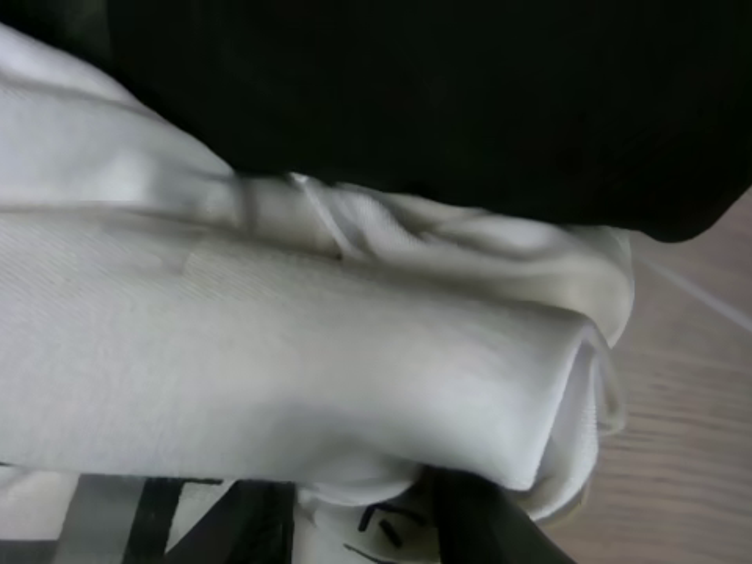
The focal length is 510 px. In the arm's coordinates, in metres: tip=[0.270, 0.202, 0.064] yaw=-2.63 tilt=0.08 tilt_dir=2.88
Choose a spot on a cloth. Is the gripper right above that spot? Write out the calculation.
Cloth: pixel (279, 71)
Where the gripper would land: (373, 466)
Offset right in the image ≈ -0.014 m
Offset up in the image ≈ 0.067 m
Image right, in the arm's axes = (cos(yaw), sin(yaw)) = (cos(-2.63), sin(-2.63)) = (-0.872, -0.490)
Image up, in the arm's axes = (-sin(yaw), cos(yaw)) = (0.490, -0.872)
Move = offset right × image right + offset up × image up = -0.014 × (-0.872, -0.490) + 0.067 × (0.490, -0.872) = (0.045, -0.052) m
Target = tip + move = (0.270, 0.202) + (0.045, -0.052) = (0.315, 0.150) m
Length of the move = √(0.045² + (-0.052)²) = 0.069 m
Lined up (within 0.02 m)? 0.069 ≥ 0.02, so no
